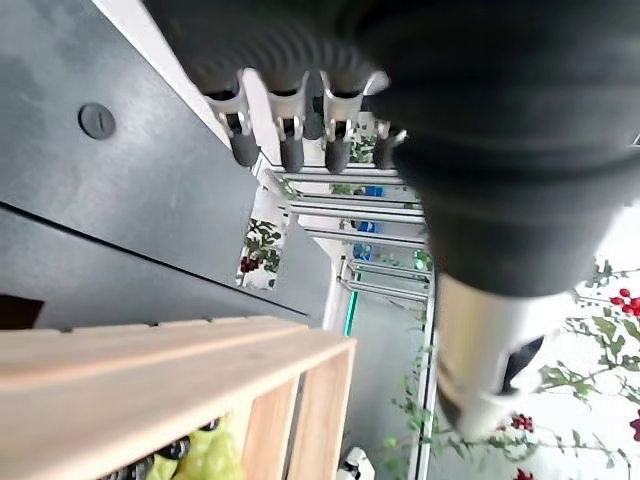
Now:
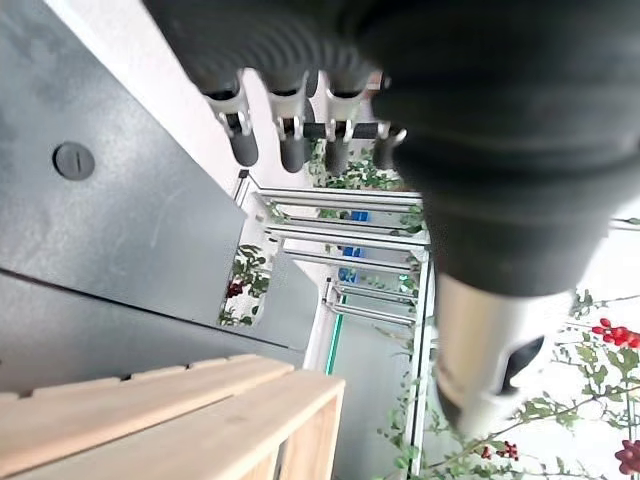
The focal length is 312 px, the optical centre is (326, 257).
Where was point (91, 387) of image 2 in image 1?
[124, 330]
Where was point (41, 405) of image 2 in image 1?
[80, 339]
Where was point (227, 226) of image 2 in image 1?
[241, 193]
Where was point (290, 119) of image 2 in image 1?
on the gripper
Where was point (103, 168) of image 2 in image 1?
[123, 129]
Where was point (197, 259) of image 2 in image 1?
[214, 222]
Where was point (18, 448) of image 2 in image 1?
[64, 362]
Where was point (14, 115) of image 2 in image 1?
[42, 75]
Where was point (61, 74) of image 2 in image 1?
[81, 37]
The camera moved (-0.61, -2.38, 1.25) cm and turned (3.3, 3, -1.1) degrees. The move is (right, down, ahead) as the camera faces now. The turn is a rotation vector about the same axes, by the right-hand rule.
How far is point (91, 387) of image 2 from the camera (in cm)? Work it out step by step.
In image 1: (124, 330)
Lens distortion: small
Corrected for the turn = (124, 330) rotated by (-3.3, -3, 1.1) degrees = (95, 348)
Parallax in y = 348 - 387 = -39 px
Pixels from centre = 348 - 257 = 91 px
Depth = (focal length · move down - pixels from centre · move ahead) / parallax = (312 · (-2.38) - 91 · 1.25) / (-39) = (-742.56 - 113.75) / (-39) = -856.31 / (-39) = 22.0 cm
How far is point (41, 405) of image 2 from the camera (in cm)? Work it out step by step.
In image 1: (80, 339)
Lens distortion: small
Corrected for the turn = (80, 339) rotated by (-3.3, -3, 1.1) degrees = (46, 357)
Parallax in y = 357 - 405 = -48 px
Pixels from centre = 357 - 257 = 100 px
Depth = (focal length · move down - pixels from centre · move ahead) / parallax = (312 · (-2.38) - 100 · 1.25) / (-48) = (-742.56 - 125) / (-48) = -867.56 / (-48) = 18.1 cm
